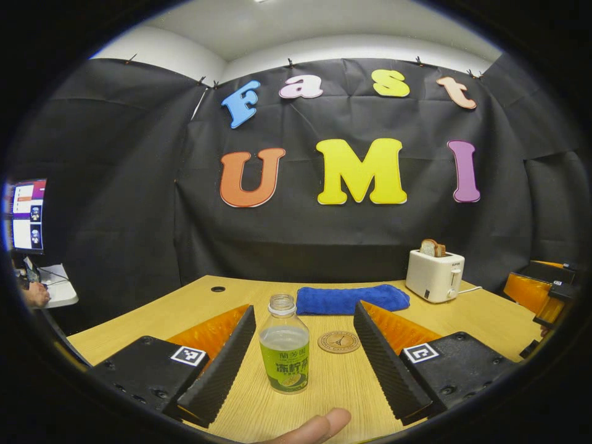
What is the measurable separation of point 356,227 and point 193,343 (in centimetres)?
62.6

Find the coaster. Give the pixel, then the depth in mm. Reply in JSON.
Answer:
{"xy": [339, 341], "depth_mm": 307}

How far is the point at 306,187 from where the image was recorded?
2.297 feet

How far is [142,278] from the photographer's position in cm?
61.3

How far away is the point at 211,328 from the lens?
10.3 centimetres

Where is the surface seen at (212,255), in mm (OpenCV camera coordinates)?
(-359, 162, 781)

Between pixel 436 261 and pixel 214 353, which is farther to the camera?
pixel 436 261

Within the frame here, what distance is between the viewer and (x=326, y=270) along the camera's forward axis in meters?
0.681

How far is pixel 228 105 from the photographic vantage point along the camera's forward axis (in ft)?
2.702

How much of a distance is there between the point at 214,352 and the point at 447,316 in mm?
520

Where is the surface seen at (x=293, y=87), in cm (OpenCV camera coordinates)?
(-1.7, -72.8, 73.6)

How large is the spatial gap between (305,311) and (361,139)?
678mm

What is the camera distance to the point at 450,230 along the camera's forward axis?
58.0cm

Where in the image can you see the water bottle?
(285, 361)

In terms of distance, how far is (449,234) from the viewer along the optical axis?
58.3 cm

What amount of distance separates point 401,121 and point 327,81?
41.2cm

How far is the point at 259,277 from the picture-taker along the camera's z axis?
74.2cm

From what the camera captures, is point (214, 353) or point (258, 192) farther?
point (258, 192)

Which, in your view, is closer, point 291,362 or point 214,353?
point 214,353
